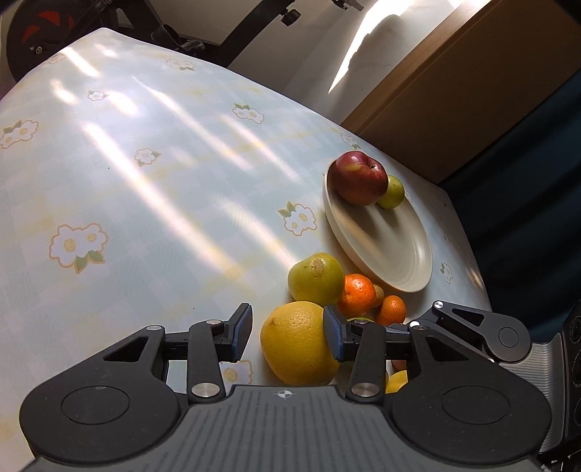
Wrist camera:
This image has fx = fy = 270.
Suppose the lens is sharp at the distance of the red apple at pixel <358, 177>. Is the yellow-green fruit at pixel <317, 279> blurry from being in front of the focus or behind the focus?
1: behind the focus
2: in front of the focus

2

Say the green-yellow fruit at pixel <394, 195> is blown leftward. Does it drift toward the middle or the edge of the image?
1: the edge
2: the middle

2

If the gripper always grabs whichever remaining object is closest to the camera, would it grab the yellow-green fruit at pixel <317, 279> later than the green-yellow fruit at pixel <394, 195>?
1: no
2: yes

1

